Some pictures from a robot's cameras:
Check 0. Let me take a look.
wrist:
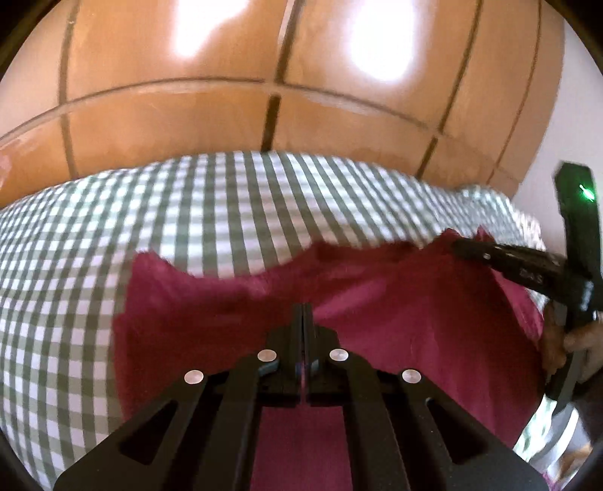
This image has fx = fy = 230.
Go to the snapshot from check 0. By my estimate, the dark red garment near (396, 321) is 14.9 centimeters from the camera.
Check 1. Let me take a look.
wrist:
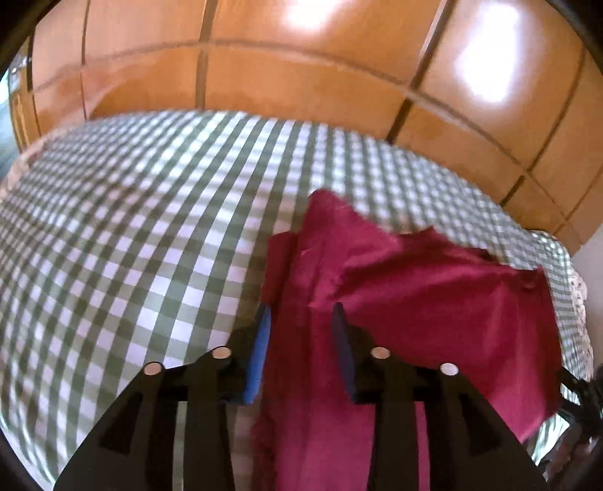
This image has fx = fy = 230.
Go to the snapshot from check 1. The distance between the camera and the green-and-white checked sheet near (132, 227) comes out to 18.0 centimeters.
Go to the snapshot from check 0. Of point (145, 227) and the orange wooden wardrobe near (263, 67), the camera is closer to point (145, 227).
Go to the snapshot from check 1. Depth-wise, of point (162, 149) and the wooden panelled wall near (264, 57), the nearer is point (162, 149).
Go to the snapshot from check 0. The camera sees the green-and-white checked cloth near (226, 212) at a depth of 23.7 centimeters.
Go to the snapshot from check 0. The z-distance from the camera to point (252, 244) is 21.6 centimeters.
